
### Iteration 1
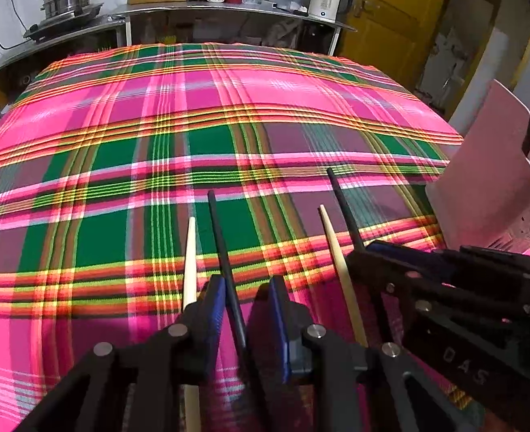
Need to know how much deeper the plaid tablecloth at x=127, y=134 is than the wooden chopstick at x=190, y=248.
0.048 m

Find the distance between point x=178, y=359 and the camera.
0.067 m

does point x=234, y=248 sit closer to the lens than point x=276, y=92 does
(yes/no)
yes


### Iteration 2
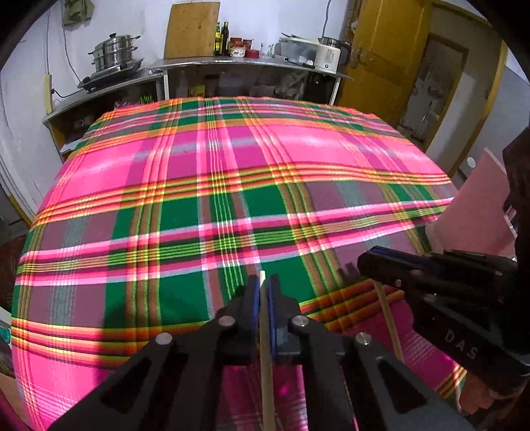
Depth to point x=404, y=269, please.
0.101 m

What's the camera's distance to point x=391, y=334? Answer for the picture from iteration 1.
0.122 m

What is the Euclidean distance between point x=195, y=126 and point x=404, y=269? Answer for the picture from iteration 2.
0.306 m

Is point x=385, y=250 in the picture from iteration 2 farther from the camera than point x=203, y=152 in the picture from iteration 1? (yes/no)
no

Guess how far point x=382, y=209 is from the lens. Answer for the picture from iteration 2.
0.204 m

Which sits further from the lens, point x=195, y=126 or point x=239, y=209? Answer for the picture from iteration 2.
point x=195, y=126

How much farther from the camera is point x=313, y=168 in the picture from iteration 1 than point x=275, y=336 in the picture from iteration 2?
0.118 m

